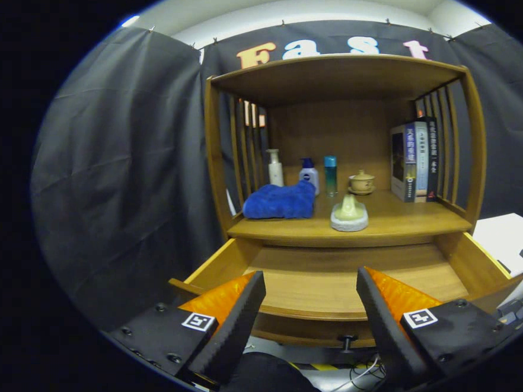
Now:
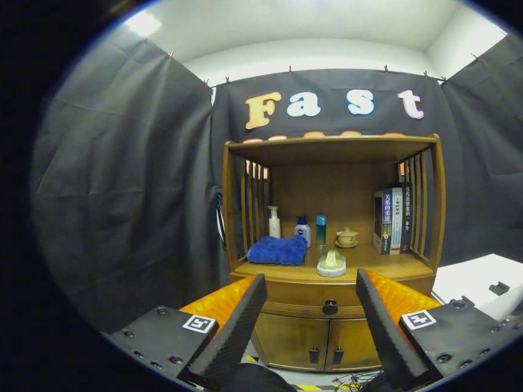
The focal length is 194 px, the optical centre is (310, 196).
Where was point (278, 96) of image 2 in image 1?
[272, 46]
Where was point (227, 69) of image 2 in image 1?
[215, 33]
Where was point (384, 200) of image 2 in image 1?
[406, 135]
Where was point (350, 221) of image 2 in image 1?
[364, 163]
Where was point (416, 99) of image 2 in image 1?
[423, 49]
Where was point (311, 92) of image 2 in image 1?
[308, 40]
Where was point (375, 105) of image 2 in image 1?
[380, 51]
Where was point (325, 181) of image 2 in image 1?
[332, 119]
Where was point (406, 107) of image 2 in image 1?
[413, 54]
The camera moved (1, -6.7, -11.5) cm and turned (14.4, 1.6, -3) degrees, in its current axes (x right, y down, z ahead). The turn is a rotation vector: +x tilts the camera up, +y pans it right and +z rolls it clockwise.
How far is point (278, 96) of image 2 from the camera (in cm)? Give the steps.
Same point in image 1: (272, 46)
Lens distortion: too large to triangulate
Depth ≈ 140.6 cm
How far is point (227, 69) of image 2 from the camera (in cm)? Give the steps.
Same point in image 1: (215, 33)
Lens distortion: too large to triangulate
Depth ≈ 157.7 cm
